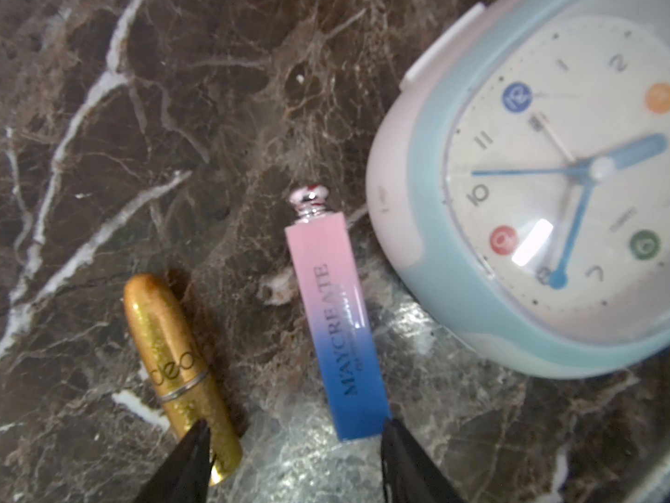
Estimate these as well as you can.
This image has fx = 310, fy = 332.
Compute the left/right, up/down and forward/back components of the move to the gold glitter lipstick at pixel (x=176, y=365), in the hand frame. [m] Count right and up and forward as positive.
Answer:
(-0.04, 0.00, 0.02)
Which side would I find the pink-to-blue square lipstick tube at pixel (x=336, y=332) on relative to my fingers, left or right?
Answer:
right
